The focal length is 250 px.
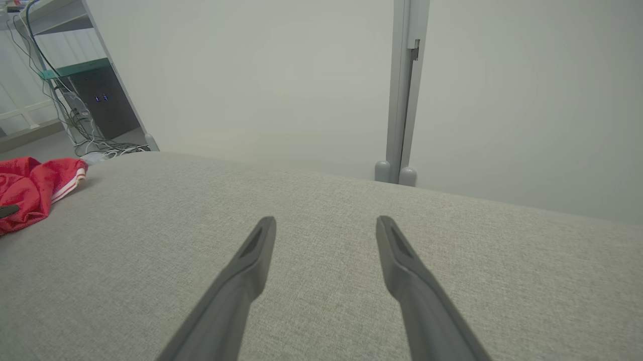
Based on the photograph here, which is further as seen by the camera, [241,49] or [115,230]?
[241,49]

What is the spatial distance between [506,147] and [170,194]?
595 millimetres

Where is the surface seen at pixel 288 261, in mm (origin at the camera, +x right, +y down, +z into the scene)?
(-28, 53, 214)

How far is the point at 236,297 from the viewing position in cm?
7.1

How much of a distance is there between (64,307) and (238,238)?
14.9cm

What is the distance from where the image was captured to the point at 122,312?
18.7 cm

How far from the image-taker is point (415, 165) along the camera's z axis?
1.936ft

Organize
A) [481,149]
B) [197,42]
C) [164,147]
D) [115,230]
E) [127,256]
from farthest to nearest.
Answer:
1. [164,147]
2. [197,42]
3. [481,149]
4. [115,230]
5. [127,256]

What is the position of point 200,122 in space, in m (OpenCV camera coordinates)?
(-0.418, -0.271, 0.851)

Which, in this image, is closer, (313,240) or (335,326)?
(335,326)

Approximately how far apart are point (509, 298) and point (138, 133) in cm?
228.5

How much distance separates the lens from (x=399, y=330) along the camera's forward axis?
0.159 m

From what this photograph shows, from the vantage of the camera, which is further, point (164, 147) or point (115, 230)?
point (164, 147)

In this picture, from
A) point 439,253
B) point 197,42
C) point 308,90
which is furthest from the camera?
point 197,42

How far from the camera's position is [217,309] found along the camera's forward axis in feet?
0.213

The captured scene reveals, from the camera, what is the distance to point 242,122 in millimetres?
768

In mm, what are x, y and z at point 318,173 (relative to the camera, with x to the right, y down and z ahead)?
(-5, -41, 377)

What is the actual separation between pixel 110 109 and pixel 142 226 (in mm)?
2049

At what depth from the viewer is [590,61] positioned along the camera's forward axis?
1.174ft

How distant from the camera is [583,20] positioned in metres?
0.337

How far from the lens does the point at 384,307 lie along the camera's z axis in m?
0.173

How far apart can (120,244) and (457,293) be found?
31.7 cm

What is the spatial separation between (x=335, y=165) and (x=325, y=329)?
1.900 ft
